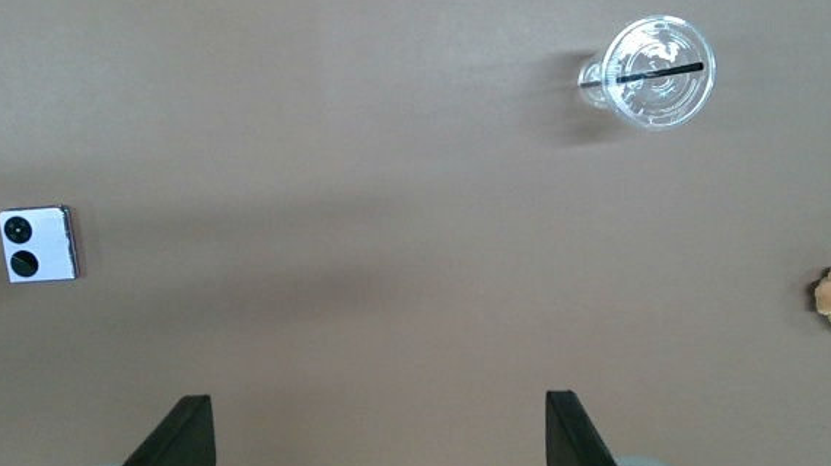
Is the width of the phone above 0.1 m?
no
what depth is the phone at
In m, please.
0.635 m
